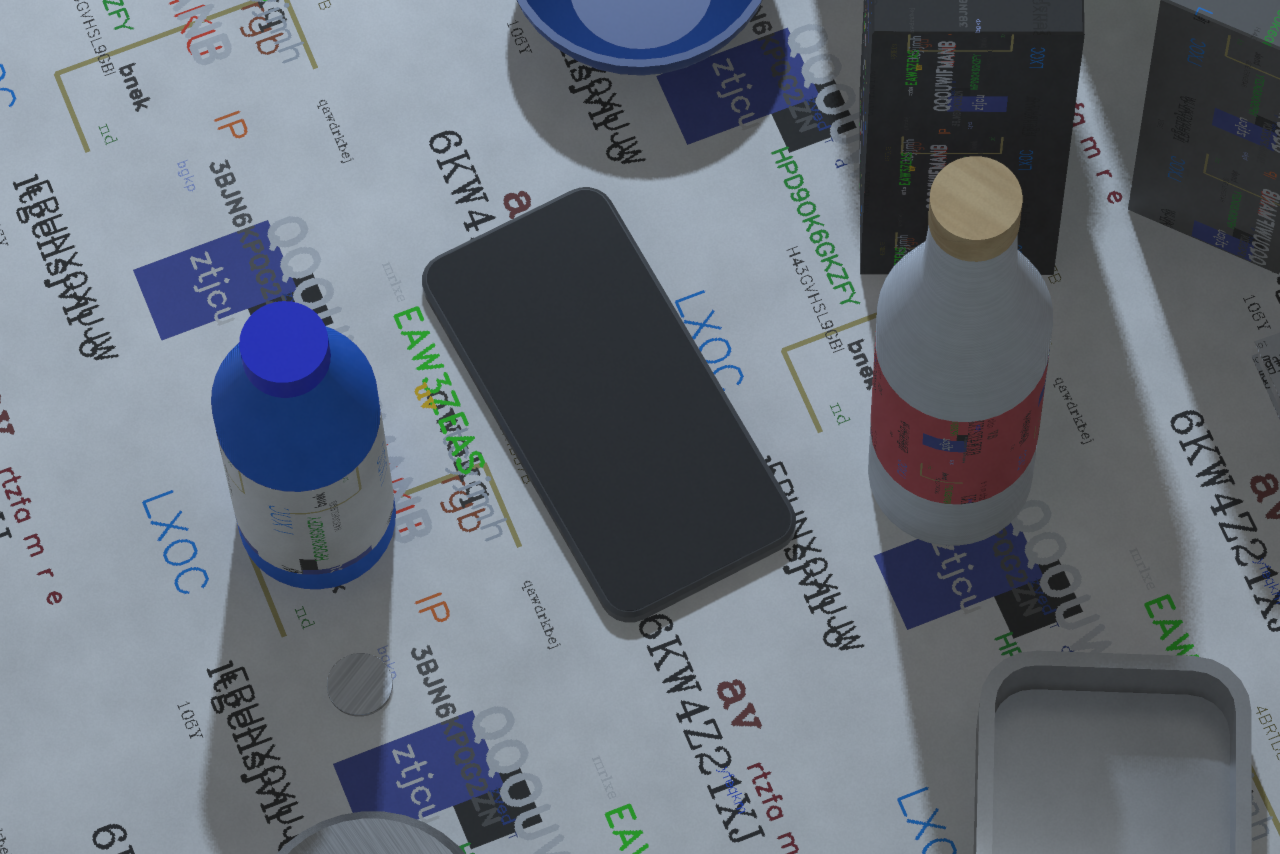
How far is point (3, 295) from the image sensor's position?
2.012 metres

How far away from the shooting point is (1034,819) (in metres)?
1.924

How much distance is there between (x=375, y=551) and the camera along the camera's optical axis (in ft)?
6.429

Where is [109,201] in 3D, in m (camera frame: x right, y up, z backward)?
(-0.197, 0.084, -2.026)

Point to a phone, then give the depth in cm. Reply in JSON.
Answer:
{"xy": [608, 404], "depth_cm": 198.2}

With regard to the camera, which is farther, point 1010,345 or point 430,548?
point 430,548

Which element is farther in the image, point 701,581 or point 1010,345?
point 701,581

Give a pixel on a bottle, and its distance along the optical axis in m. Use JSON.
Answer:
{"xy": [960, 365], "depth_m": 1.830}

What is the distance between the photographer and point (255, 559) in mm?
1963

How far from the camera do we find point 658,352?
199.0cm

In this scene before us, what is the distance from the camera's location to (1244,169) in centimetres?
194.4

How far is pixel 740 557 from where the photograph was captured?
77.10 inches

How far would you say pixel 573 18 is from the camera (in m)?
2.046

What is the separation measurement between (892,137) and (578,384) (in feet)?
0.534

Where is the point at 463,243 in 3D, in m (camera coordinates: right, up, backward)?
(-0.065, 0.068, -2.010)

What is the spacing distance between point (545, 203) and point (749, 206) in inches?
2.98

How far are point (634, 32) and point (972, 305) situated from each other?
0.285 metres

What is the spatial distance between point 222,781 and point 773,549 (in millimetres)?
214
